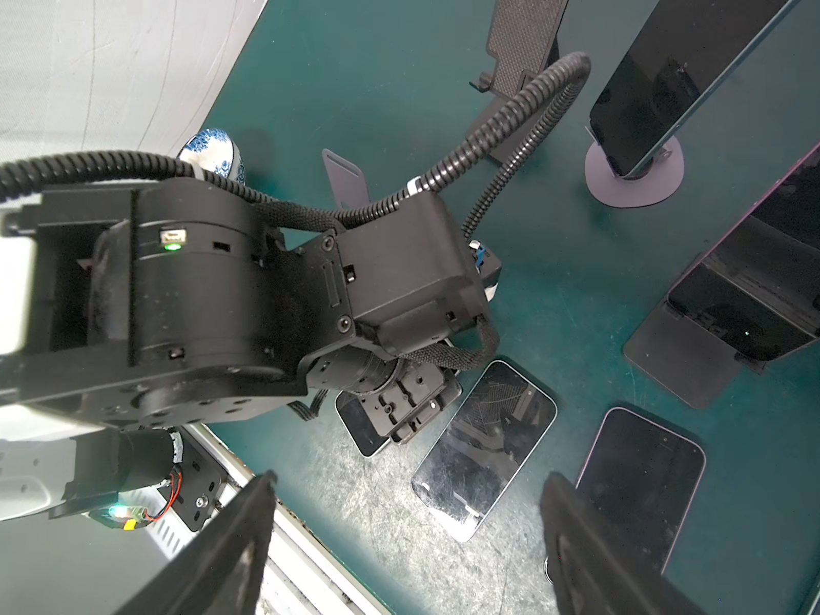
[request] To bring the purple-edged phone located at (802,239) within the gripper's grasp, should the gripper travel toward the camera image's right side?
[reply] yes
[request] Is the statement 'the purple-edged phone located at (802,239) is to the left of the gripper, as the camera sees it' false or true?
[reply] false
